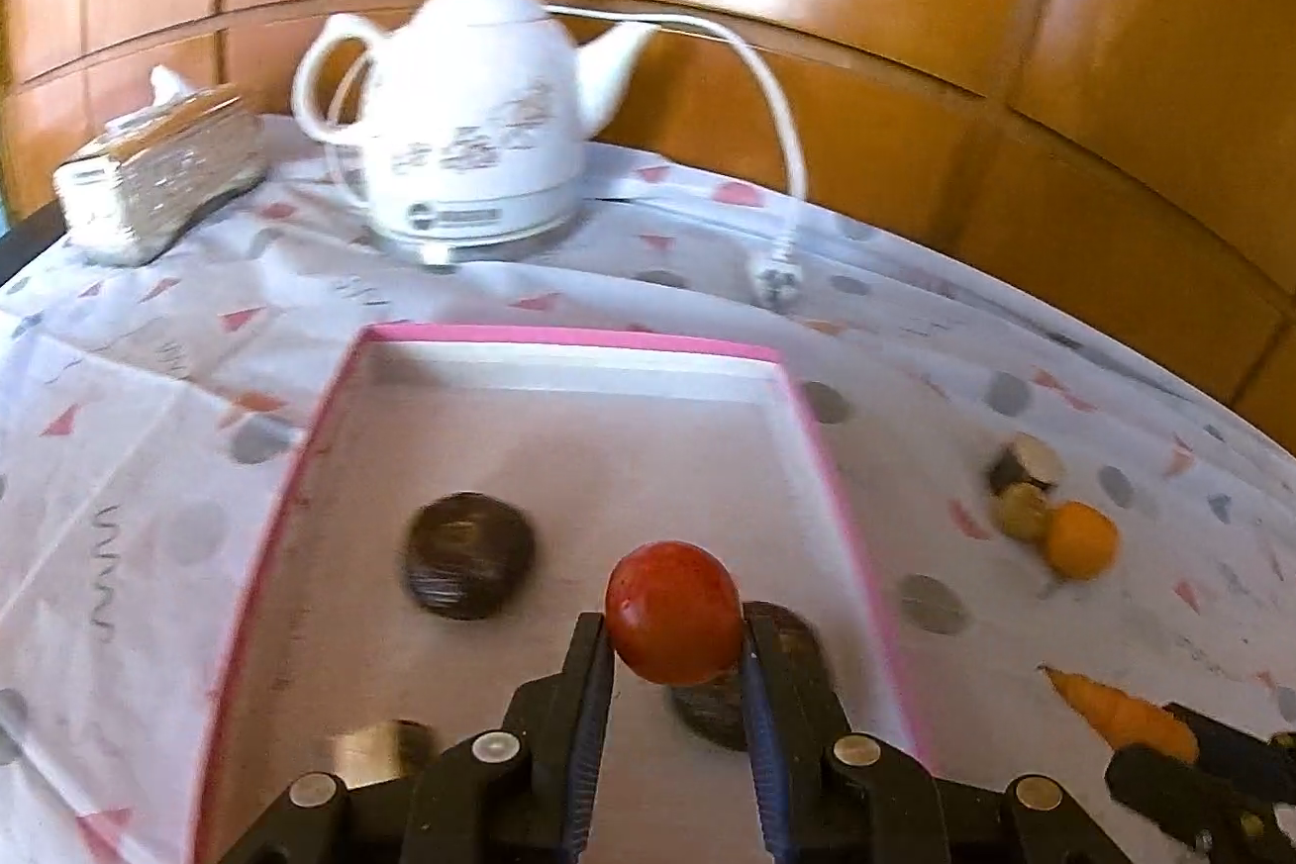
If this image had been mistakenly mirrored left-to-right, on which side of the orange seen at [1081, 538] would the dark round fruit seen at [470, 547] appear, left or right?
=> right
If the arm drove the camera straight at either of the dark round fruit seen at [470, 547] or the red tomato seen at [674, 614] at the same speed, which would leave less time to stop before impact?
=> the red tomato
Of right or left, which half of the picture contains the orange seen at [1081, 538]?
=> right
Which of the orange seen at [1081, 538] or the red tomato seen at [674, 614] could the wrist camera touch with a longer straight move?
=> the orange
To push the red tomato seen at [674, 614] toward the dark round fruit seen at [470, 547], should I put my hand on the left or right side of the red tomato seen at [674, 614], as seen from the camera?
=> right
